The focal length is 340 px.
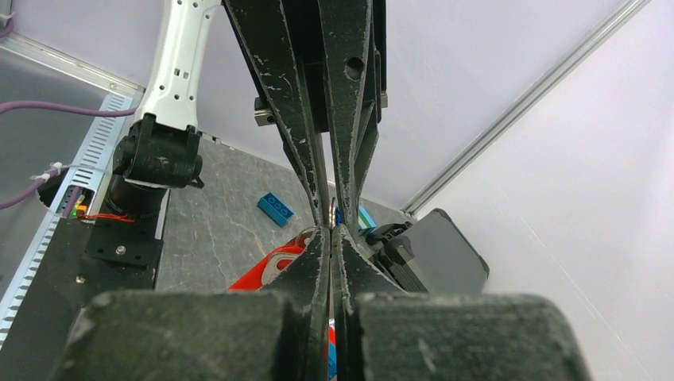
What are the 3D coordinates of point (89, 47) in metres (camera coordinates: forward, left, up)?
(0.600, 0.433, 0.255)

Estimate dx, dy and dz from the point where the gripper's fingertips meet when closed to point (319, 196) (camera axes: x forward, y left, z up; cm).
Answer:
(0.3, 0.5, 1.5)

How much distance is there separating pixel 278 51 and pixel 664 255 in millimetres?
794

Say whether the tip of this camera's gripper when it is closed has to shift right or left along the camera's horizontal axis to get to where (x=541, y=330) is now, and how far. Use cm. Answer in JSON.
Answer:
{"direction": "right", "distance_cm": 2.1}

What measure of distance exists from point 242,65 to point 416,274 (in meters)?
0.518

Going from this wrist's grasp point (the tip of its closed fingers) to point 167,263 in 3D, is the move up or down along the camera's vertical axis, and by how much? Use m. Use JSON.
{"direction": "down", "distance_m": 0.078}

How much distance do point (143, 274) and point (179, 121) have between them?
7.57 inches

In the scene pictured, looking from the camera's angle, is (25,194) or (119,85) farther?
(119,85)

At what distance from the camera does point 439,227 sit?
2.653 ft

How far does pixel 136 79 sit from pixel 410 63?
0.563 meters

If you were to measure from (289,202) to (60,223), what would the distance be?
0.383 m

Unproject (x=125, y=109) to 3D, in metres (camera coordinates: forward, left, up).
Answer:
(0.601, 0.369, 0.146)

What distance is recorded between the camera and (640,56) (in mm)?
730

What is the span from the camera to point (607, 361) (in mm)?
628

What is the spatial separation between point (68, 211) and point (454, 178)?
902 millimetres

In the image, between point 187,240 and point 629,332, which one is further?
point 629,332

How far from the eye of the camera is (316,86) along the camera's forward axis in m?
0.155

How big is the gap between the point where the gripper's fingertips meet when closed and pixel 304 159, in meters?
0.033

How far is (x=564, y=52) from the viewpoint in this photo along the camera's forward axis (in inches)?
32.56

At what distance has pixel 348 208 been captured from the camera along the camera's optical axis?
0.501ft

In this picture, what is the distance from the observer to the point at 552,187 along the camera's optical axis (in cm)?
78.9

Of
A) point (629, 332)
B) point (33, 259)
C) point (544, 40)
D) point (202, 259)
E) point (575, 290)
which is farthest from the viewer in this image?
point (544, 40)

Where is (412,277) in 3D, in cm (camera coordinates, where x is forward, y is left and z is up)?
(61.3, -13.7, -15.4)

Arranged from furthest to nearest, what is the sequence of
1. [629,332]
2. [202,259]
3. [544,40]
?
[544,40] > [629,332] > [202,259]

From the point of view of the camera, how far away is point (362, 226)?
2.478 ft

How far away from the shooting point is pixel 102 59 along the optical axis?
2.027ft

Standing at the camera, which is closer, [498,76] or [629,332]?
[629,332]
